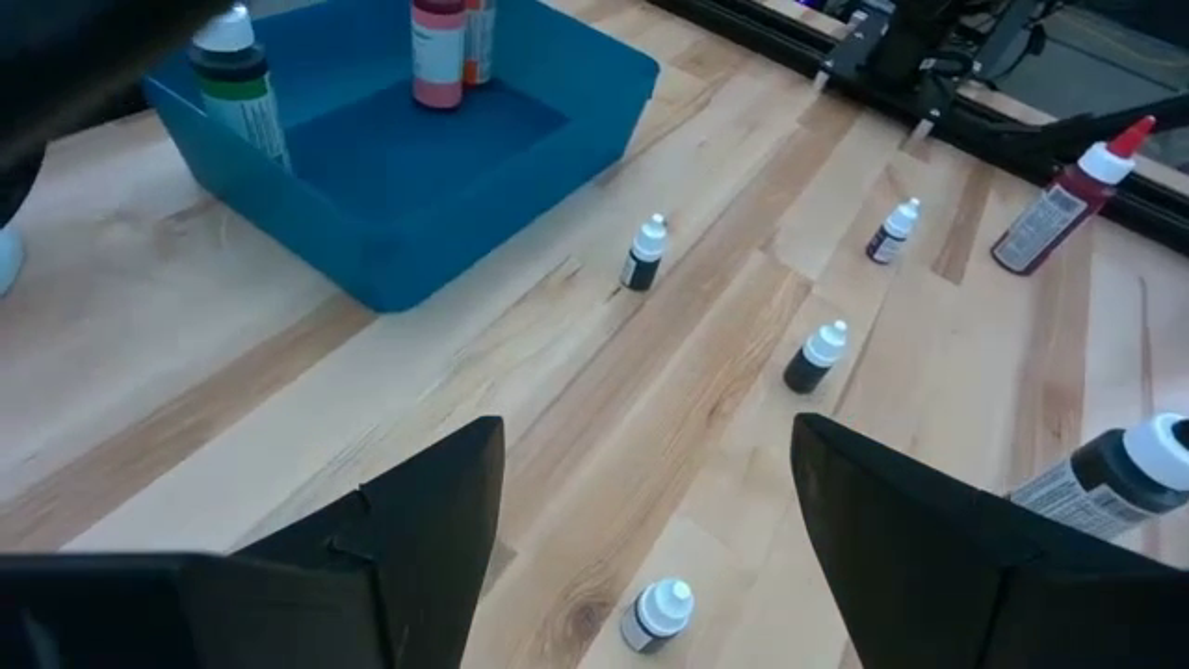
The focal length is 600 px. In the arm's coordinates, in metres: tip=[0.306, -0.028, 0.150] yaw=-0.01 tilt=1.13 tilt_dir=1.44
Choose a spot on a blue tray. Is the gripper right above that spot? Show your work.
Blue tray: at (418, 184)
Going straight down, the gripper lands: below the picture
Offset right in the picture ≈ -0.094 m
Offset up in the picture ≈ 0.276 m
Picture right, in the arm's axes = (cos(yaw), sin(yaw)) = (cos(-0.01), sin(-0.01)) = (1.000, -0.010)
Picture up, in the arm's axes = (-sin(yaw), cos(yaw)) = (0.010, 1.000)
Move = offset right · picture right + offset up · picture up = -0.094 · (1.000, -0.010) + 0.276 · (0.010, 1.000) = (-0.091, 0.277) m
New position = tip + move = (0.306, -0.028) + (-0.091, 0.277) = (0.215, 0.249) m
Length of the move = √((-0.091)² + 0.277²) = 0.292 m
Lined up (within 0.02 m)? 0.292 ≥ 0.02, so no
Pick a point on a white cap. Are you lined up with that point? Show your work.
White cap: at (1154, 446)
Going straight down, the gripper lands: below the picture
Offset right in the picture ≈ 0.225 m
Offset up in the picture ≈ 0.070 m
Picture right, in the arm's axes = (cos(yaw), sin(yaw)) = (cos(-0.01), sin(-0.01)) = (1.000, -0.010)
Picture up, in the arm's axes = (-sin(yaw), cos(yaw)) = (0.010, 1.000)
Move = offset right · picture right + offset up · picture up = 0.225 · (1.000, -0.010) + 0.070 · (0.010, 1.000) = (0.226, 0.068) m
New position = tip + move = (0.306, -0.028) + (0.226, 0.068) = (0.532, 0.040) m
Length of the move = √(0.226² + 0.068²) = 0.236 m
Lined up (within 0.02 m)? 0.236 ≥ 0.02, so no
